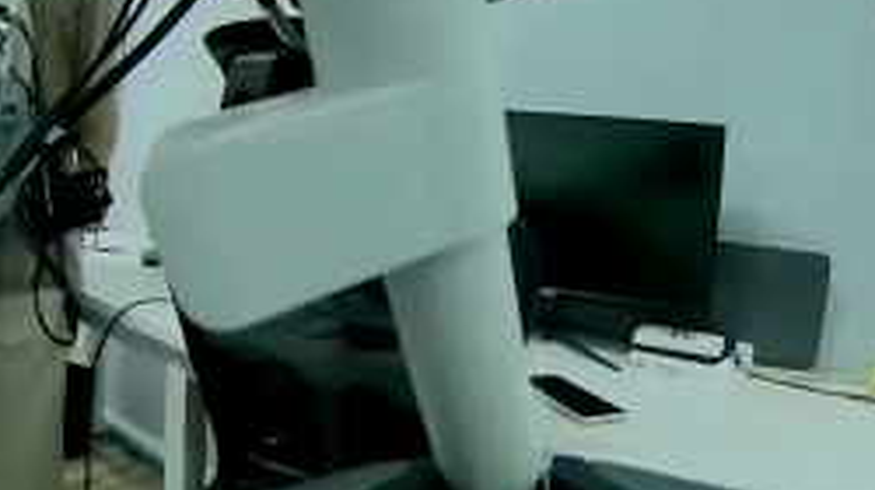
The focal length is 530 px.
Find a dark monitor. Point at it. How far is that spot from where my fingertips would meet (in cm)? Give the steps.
Where the fingertips would meet: at (467, 441), depth ≈ 10.7 cm
Dark monitor: at (614, 197), depth ≈ 99.4 cm
Ahead = object depth − fingertip depth = 99.4 − 10.7 = 88.7 cm
Right of the fingertips ≈ 22.6 cm
Down from the fingertips ≈ -4.5 cm
Straight-line distance = √(ahead² + right² + down²) = √(88.7² + 22.6² + (-4.5)²) = 91.6 cm
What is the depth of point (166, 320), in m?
0.768
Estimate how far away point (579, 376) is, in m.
0.826
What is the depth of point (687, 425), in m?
0.633
